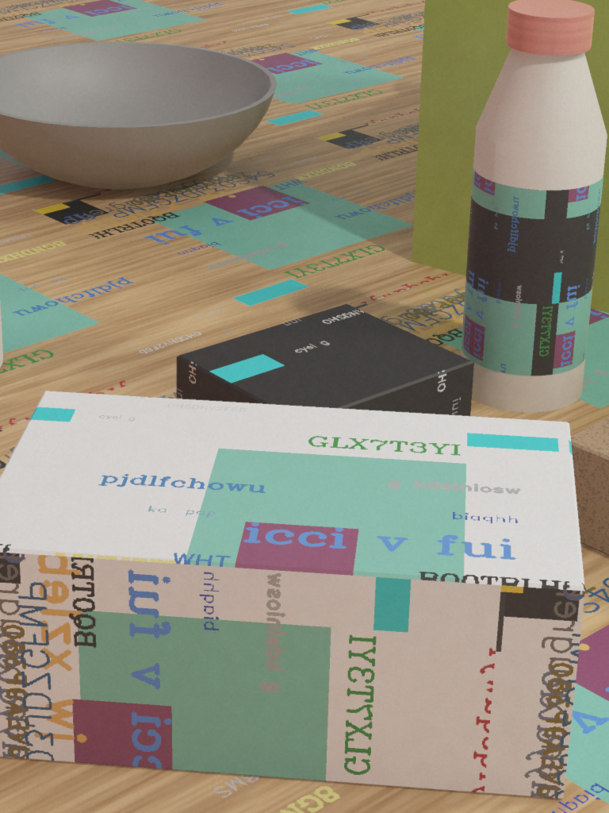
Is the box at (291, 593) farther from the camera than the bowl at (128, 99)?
No.

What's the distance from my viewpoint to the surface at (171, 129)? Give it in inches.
33.1

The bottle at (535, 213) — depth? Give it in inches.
25.1

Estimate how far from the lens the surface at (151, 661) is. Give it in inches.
18.0

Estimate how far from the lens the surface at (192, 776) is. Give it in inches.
18.5

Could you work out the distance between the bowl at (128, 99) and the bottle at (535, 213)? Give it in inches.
15.3

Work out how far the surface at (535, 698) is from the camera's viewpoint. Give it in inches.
17.8

